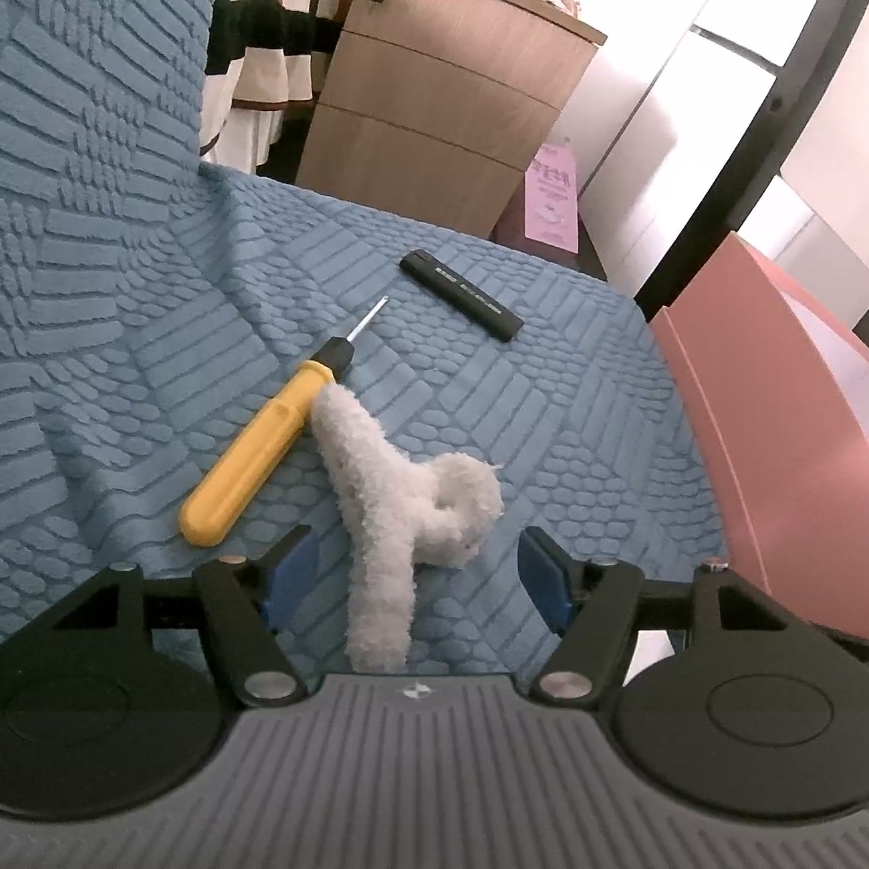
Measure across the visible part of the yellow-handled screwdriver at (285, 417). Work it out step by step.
Physical size ≈ 1.8 cm
Edge pixels: (266, 403), (301, 429)
Apparent size = √((301 - 266)² + (429 - 403)²) = 44 px
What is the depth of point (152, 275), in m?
0.238
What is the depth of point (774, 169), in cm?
27.9
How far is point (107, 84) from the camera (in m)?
0.154
